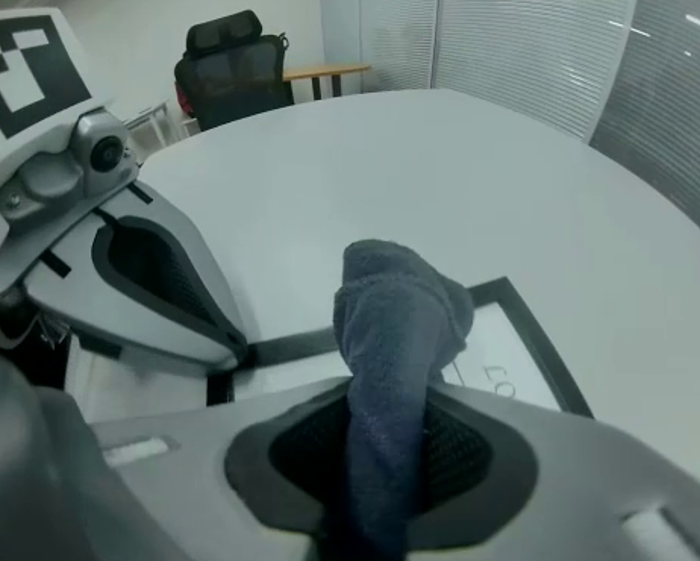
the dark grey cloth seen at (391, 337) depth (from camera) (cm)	9.3
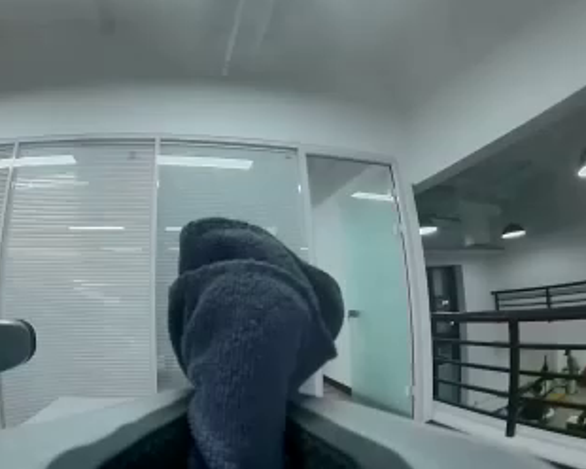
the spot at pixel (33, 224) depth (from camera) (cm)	148.3
